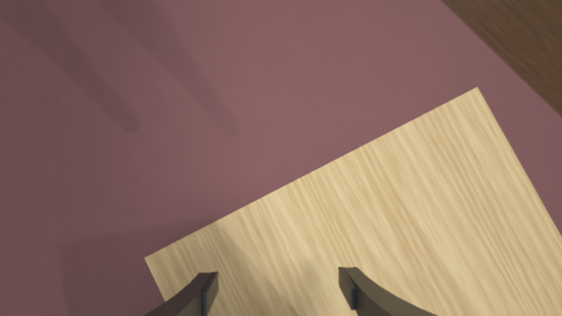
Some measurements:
Q: I need the approach-axis distance from the fingertips to the point at (513, 223).
A: 4in
B: 2in
C: 1in
A: B
Q: I need the approach-axis distance from the fingertips to the point at (435, 245).
A: 3in
B: 2in
A: B
Q: Would the point at (259, 60) remain out ahead of the end effector after it moves 1.3in forward?
A: Yes
B: No
A: A
Q: lateral/vertical alignment correction for the point at (513, 223)
A: 6in left; 0in up
B: 6in right; 0in up
A: B
Q: Give the horizontal offset in the image from the fingertips to the point at (435, 245).
A: 4in left
B: 4in right
A: B
Q: Is the point at (259, 60) on the gripper's right or left side?
A: left
B: right
A: A
